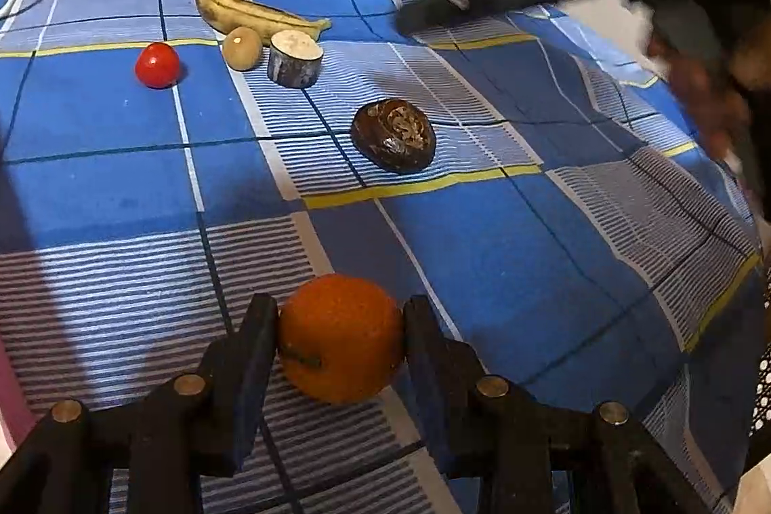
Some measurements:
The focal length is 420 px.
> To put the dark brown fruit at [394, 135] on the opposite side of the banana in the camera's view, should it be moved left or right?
Left
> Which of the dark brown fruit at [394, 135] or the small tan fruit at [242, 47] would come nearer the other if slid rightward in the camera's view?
The small tan fruit
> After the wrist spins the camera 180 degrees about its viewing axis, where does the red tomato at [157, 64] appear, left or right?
Right
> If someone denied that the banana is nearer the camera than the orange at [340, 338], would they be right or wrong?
Right
